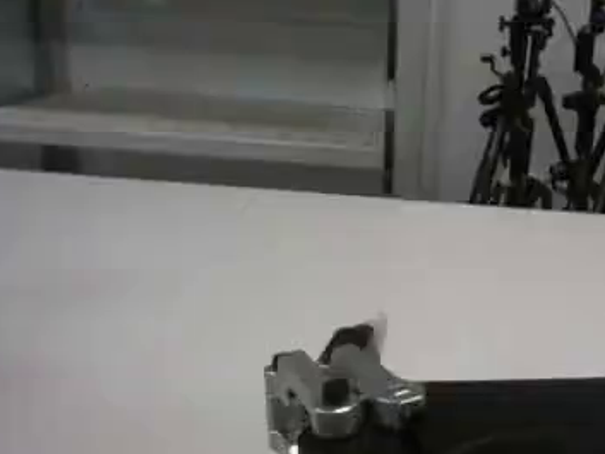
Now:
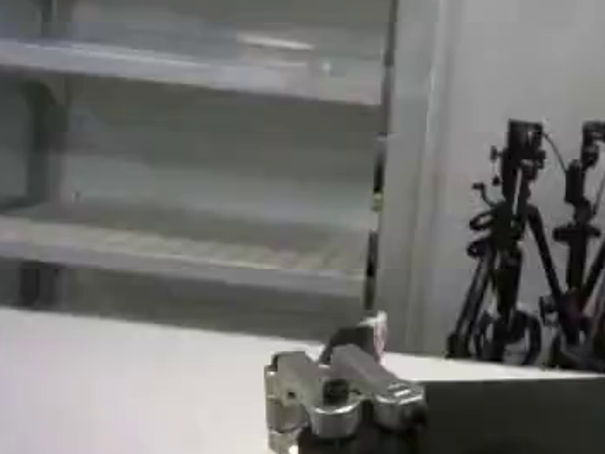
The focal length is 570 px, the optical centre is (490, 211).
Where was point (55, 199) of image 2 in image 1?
[66, 90]
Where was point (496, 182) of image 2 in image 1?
[504, 53]
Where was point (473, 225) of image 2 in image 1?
[483, 98]
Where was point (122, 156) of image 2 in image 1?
[126, 43]
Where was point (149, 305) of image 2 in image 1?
hidden
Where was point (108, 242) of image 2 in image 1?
[129, 126]
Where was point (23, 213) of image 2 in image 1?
[37, 103]
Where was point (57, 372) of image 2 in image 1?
[124, 224]
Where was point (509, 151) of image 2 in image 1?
[518, 20]
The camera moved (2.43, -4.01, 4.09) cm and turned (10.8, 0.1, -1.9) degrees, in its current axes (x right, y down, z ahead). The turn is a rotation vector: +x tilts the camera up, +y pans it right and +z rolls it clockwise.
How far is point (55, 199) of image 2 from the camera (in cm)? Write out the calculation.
Same point in image 1: (66, 90)
Lens distortion: too large to triangulate
Depth ≈ 140.9 cm
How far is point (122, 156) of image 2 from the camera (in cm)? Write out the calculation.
Same point in image 1: (126, 43)
Lens distortion: small
Corrected for the turn = (126, 43) rotated by (-10.8, -0.1, 1.9) degrees = (142, 143)
Parallax in x = 142 − 122 = 20 px
Pixels from centre = 142 − 490 = -348 px
Depth = (focal length × move right − pixels from centre × move ahead) / parallax = (570 × 2.43 − (-348) × 4.09) / 20 = (1385.1 − (-1423.32)) / 20 = 2808.42 / 20 = 140.4 cm
